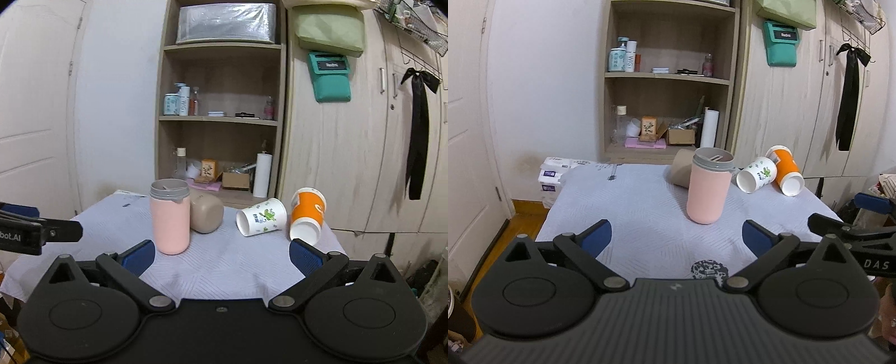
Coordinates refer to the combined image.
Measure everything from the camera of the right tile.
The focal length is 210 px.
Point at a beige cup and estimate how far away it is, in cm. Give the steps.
Location: (682, 171)
Endpoints: (677, 185), (682, 148)
Size in the image = √((682 - 677)² + (185 - 148)²) = 37 px
Physical size ≈ 7.5 cm
Depth = focal length × physical size / size in the image = 210 × 7.5 / 37 = 42.6 cm
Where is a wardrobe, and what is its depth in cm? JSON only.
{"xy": [798, 106], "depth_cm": 71.6}
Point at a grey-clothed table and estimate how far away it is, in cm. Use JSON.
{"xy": [627, 202], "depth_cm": 36.6}
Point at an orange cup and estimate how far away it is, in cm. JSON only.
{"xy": [785, 171], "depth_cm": 44.4}
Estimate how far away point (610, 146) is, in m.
0.875
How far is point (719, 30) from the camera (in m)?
0.780
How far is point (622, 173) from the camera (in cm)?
45.9
